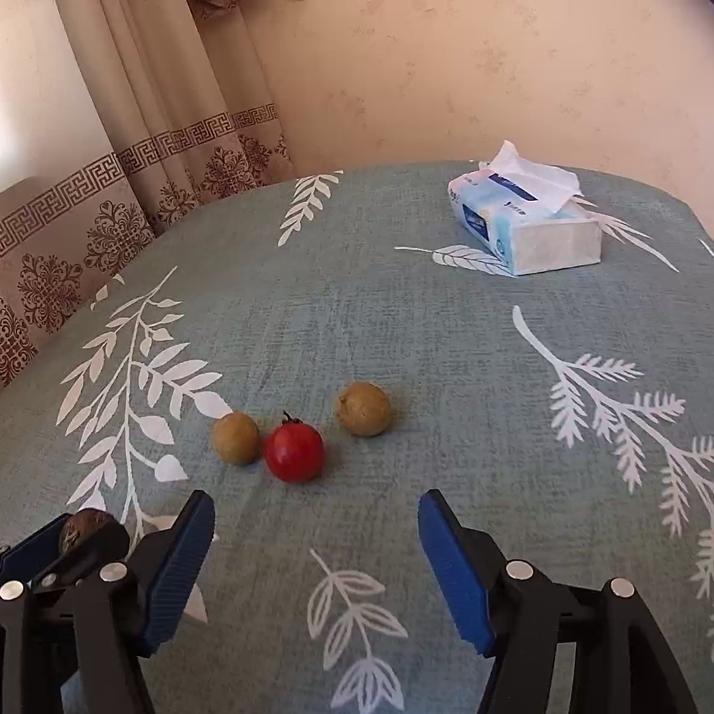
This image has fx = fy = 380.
[INFO] the red tomato at (294, 449) breadth: 2.9 centimeters
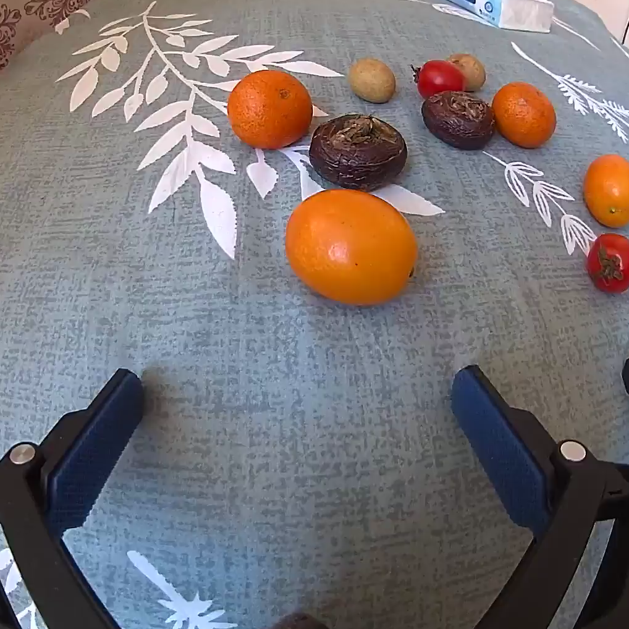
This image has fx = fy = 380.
[INFO] the orange fruit at (350, 244) breadth: 4.2 centimeters
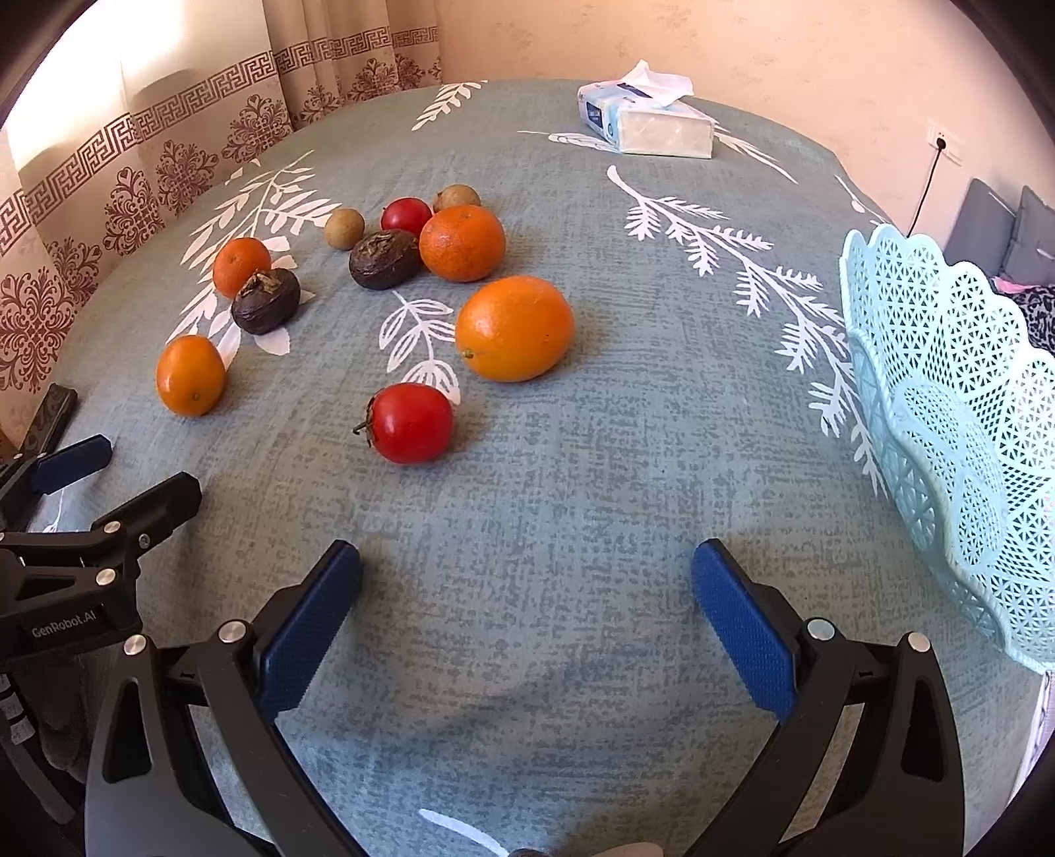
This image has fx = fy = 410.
[INFO] the red tomato-like fruit at (408, 424) breadth: 2.8 centimeters
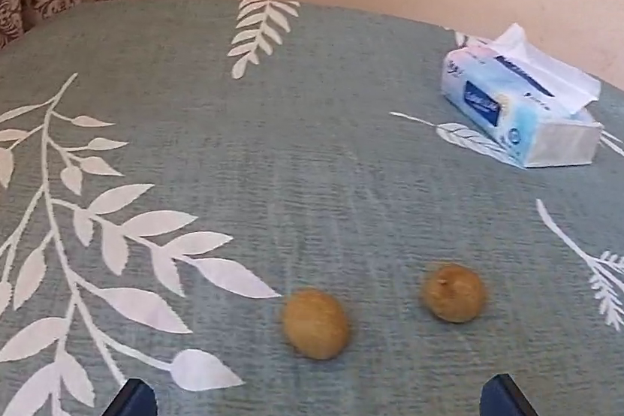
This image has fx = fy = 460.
[INFO] the round brown fruit at (316, 328) breadth: 2.6 centimeters
